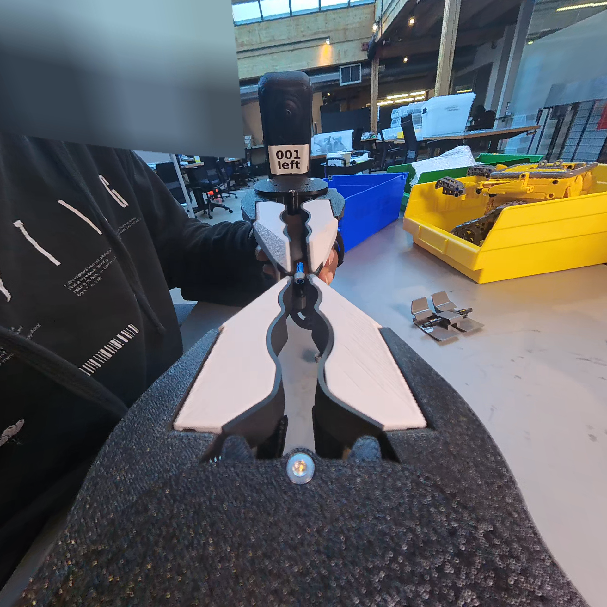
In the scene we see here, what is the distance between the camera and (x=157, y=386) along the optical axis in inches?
2.87

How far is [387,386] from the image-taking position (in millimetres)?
73

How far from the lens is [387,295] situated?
0.347 meters

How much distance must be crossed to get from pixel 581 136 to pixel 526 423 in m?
5.814

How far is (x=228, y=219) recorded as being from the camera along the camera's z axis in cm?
400.7

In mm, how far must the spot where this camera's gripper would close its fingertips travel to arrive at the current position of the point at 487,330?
228

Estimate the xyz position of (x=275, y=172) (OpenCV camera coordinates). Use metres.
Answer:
(-0.029, -0.135, 0.264)

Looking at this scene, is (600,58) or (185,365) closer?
(185,365)

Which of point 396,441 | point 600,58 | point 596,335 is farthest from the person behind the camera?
point 600,58

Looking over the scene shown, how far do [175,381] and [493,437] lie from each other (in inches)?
8.20

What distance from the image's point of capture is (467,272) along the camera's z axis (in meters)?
0.358

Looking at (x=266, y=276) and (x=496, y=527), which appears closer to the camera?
(x=496, y=527)

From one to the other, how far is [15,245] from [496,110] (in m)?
7.299

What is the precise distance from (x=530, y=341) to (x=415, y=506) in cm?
28.1

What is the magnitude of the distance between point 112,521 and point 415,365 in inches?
3.19

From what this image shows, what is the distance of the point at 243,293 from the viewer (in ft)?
1.228

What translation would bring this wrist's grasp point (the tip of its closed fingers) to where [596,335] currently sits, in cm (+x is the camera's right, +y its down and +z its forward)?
(27.8, 4.5, 8.9)

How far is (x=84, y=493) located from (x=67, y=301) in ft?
0.610

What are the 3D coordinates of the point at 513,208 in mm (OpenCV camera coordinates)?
(230, -104, 278)

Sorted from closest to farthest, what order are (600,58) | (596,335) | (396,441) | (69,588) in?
(69,588), (396,441), (596,335), (600,58)

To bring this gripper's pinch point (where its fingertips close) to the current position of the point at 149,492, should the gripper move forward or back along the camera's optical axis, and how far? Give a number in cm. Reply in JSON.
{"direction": "back", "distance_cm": 10.5}

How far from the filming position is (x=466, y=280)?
0.355 m

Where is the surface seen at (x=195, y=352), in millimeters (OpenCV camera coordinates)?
(-36, 16, 84)

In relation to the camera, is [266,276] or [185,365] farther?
[266,276]

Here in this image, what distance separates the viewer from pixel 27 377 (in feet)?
0.490

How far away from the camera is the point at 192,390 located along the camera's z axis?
72 millimetres

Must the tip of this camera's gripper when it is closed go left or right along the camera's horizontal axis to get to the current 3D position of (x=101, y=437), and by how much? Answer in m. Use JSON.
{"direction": "left", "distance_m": 0.146}
